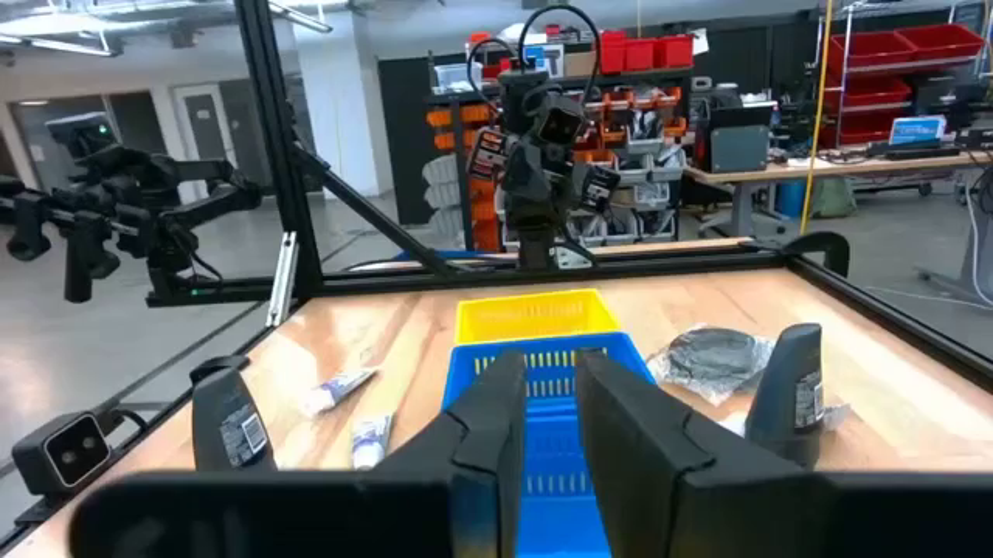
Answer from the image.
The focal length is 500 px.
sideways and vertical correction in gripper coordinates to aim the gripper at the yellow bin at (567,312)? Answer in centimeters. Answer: Move the gripper 6.3 centimeters right and 16.7 centimeters down.
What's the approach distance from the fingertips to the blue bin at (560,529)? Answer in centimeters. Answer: 13.5 centimeters.
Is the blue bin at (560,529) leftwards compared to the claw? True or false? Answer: False.
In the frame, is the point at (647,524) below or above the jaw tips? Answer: The point at (647,524) appears below the jaw tips in the frame.
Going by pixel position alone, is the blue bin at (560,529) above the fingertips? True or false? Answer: False.
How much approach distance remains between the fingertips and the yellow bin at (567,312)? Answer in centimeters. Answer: 40.3 centimeters more.
